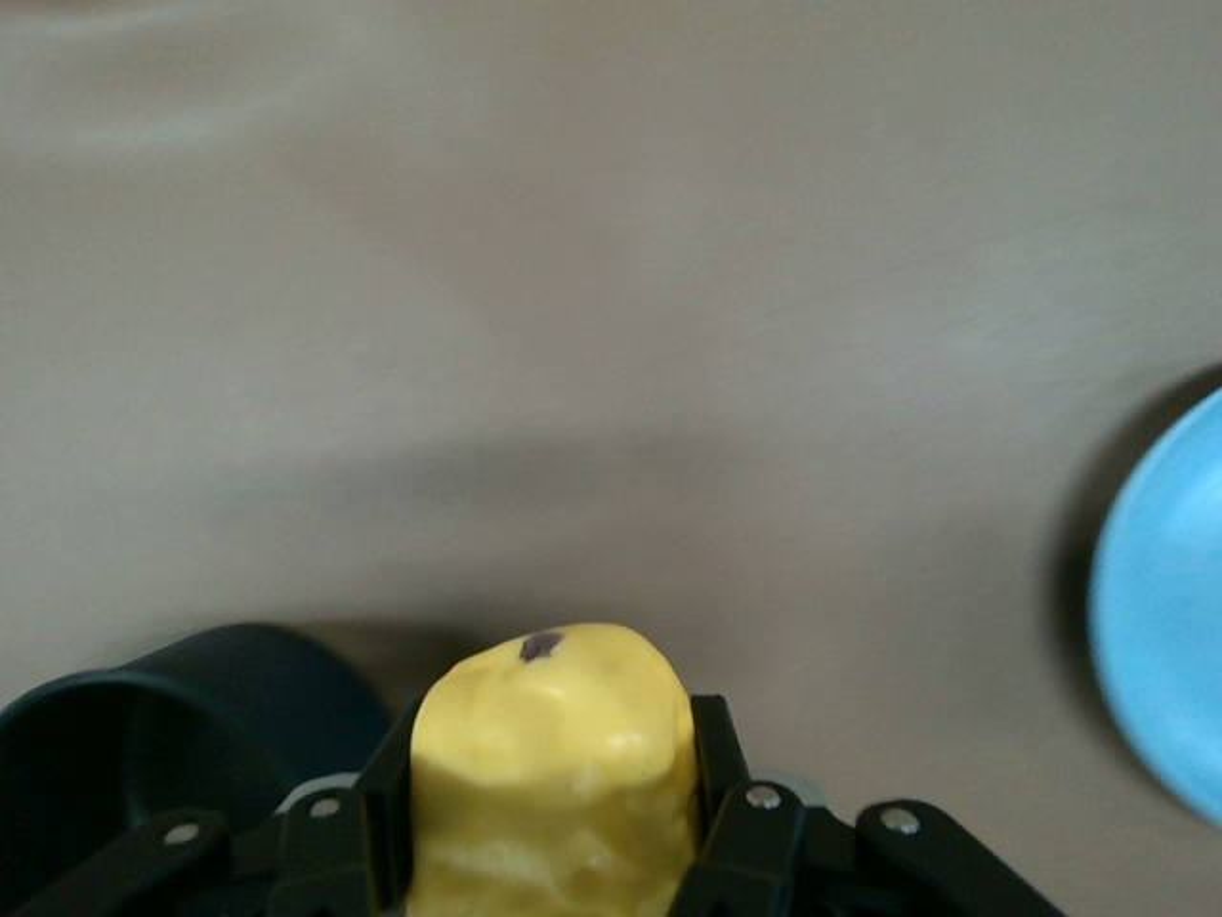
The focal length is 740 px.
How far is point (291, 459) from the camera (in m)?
0.352
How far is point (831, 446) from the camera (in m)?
0.314
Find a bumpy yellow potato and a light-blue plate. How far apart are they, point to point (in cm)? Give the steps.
Bumpy yellow potato: pixel (554, 744), depth: about 12.6 cm
Light-blue plate: pixel (1156, 577), depth: about 28.7 cm
Offset in the image plane: about 22.3 cm
Depth offset = 28.7 - 12.6 = 16.1 cm
Distance = sqrt(offset in the image plane^2 + depth offset^2) = sqrt(22.3^2 + 16.1^2) = 27.5 cm
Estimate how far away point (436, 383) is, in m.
0.339
